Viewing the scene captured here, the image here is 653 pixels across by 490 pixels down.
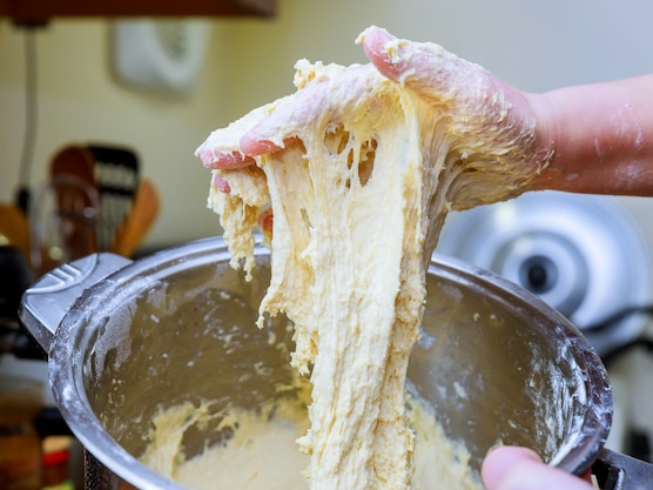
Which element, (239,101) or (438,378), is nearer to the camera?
(438,378)

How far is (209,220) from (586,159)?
141 centimetres

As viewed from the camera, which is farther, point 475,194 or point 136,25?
point 136,25

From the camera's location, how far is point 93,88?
1277 mm

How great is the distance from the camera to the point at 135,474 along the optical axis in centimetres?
29

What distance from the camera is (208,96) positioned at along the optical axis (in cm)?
176

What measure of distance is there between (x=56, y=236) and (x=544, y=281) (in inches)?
33.5

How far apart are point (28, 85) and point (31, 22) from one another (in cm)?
11

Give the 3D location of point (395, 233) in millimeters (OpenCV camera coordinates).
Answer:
(45, -8, 422)

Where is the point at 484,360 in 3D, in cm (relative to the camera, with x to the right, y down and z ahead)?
(13, 10, 54)

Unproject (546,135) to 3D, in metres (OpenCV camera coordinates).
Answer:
(0.15, -0.07, 0.43)

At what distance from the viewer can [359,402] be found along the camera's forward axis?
17.2 inches

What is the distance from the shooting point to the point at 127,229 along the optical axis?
100 cm

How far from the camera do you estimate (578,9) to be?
1322mm

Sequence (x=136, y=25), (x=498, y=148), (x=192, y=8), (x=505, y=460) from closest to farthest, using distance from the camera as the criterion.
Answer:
(x=505, y=460) → (x=498, y=148) → (x=192, y=8) → (x=136, y=25)

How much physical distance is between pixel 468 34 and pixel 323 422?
3.78 feet

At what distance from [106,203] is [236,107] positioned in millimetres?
801

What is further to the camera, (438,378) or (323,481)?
(438,378)

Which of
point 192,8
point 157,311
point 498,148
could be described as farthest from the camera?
point 192,8

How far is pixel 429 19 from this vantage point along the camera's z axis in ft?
4.65

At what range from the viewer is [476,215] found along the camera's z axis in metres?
1.33

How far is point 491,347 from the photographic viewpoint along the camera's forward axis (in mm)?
531

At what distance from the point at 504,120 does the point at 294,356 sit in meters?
0.22
